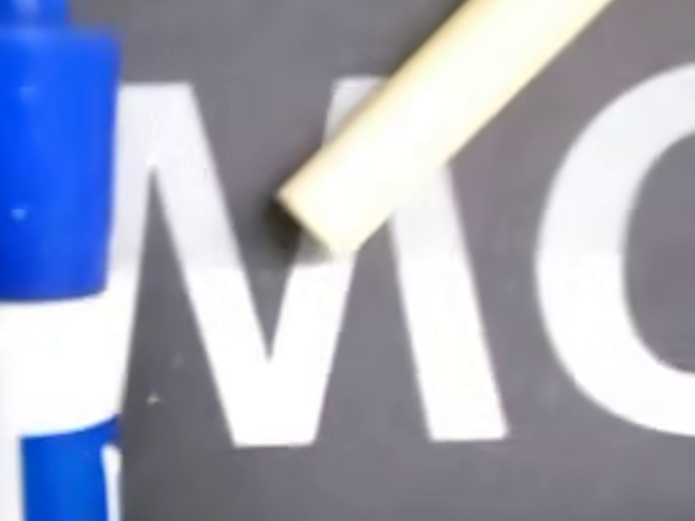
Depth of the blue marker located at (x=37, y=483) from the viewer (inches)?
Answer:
3.0 inches
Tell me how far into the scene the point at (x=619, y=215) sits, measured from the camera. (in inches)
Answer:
3.9 inches
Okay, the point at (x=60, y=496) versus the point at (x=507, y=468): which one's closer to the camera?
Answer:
the point at (x=60, y=496)
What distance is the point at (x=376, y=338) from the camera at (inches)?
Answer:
3.8 inches
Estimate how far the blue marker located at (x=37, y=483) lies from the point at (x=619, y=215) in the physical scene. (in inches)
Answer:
2.6 inches
